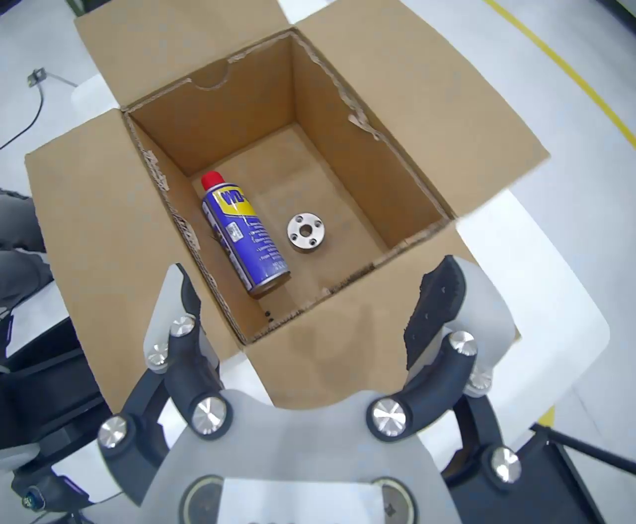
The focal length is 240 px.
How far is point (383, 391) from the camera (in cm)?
20.4
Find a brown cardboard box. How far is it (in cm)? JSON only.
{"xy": [347, 150], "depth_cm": 33.3}
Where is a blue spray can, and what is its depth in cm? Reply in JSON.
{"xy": [245, 234], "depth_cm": 31.8}
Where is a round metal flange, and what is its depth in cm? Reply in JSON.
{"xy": [307, 232], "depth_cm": 38.9}
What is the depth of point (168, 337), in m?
0.08
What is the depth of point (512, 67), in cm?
137.5
